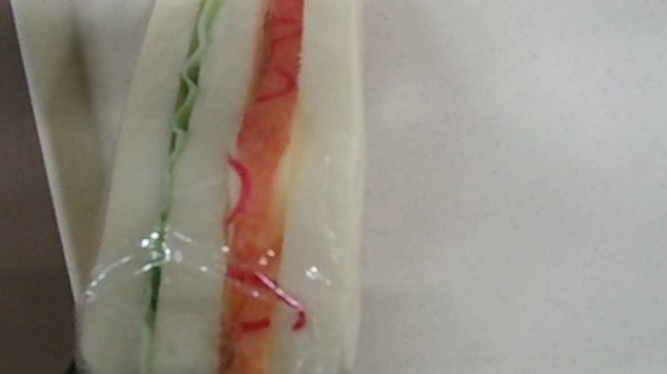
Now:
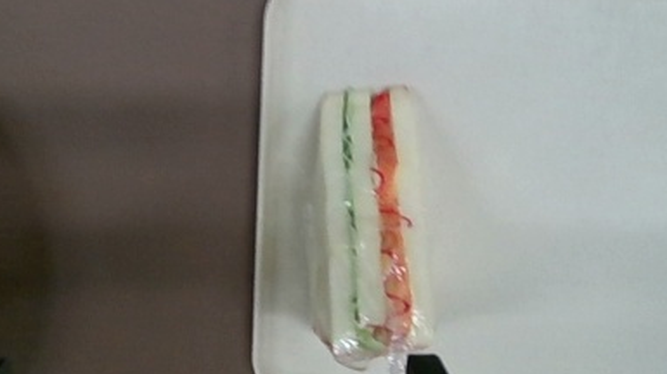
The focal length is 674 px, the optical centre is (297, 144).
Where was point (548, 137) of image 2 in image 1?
out of view
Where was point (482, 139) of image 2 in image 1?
[529, 32]
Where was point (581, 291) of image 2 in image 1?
out of view
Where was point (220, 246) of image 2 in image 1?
[25, 307]
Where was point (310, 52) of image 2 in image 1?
out of view
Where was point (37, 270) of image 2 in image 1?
out of view
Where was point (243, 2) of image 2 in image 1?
out of view
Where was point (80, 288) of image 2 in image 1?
out of view
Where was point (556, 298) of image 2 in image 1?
out of view
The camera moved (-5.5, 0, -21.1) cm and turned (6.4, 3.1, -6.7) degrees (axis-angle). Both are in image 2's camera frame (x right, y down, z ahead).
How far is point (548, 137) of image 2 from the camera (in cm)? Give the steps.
Match in image 1: out of view, so can't triangulate
Depth ~ 38.3 cm
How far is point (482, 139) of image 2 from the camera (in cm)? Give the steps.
Match in image 1: (529, 32)
Lens distortion: small
With the camera's turn undone = (529, 32) rotated by (-6.4, -3.1, 6.7) degrees = (494, 134)
Parallax in x = 494 - 482 = 12 px
Pixels from centre = 494 - 297 = 197 px
Depth = (focal length * move right - pixels from centre * move ahead) / parallax = (674 * (-5.5) - 197 * (-21.1)) / 12 = (-3707 - (-4156.7)) / 12 = 449.7 / 12 = 37.5 cm
